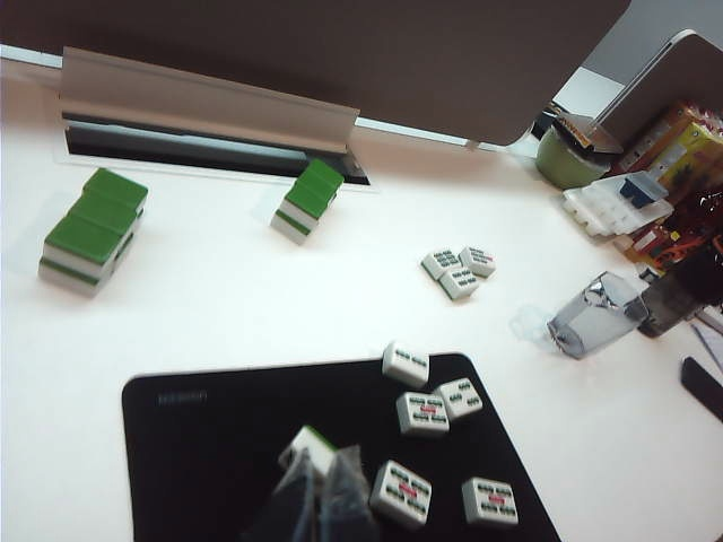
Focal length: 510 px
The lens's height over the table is 0.376 m.
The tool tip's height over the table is 0.289 m.
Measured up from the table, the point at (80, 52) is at 0.053 m.
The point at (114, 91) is 0.017 m above the table.
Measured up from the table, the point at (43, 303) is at 0.000 m.
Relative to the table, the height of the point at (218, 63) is 0.060 m.
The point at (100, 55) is 0.054 m above the table.
